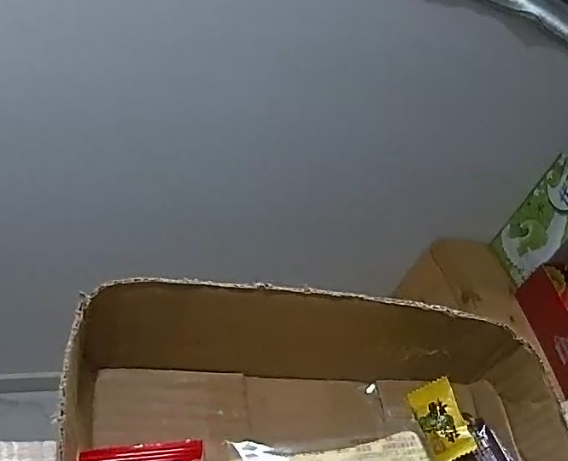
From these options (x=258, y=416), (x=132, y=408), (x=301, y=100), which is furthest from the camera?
(x=301, y=100)

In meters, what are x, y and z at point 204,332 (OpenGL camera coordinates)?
(-0.038, -0.048, -0.245)

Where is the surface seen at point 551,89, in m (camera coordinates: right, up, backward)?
(0.404, 0.235, -0.708)

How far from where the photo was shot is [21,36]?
0.46m

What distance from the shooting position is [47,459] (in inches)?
8.25

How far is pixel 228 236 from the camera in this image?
0.76 m

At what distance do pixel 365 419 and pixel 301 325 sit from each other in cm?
7.2

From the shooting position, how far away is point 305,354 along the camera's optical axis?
0.27m

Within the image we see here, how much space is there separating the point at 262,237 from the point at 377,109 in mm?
258

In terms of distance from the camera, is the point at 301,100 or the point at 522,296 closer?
the point at 301,100

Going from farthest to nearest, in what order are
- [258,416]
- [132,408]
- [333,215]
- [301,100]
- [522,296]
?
1. [522,296]
2. [333,215]
3. [301,100]
4. [258,416]
5. [132,408]

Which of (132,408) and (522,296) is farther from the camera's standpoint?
(522,296)

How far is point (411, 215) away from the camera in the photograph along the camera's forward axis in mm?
843

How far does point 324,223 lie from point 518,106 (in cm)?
35.4

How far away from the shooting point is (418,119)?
697mm

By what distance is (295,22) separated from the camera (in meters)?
0.55

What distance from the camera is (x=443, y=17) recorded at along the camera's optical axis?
58.5 centimetres

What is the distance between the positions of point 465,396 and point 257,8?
0.42 meters

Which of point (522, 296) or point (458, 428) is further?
point (522, 296)

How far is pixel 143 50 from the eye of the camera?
518mm

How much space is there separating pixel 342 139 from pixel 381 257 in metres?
0.28

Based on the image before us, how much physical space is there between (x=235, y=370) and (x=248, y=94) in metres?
0.41

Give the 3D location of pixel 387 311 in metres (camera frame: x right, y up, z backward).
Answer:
(0.054, -0.040, -0.268)
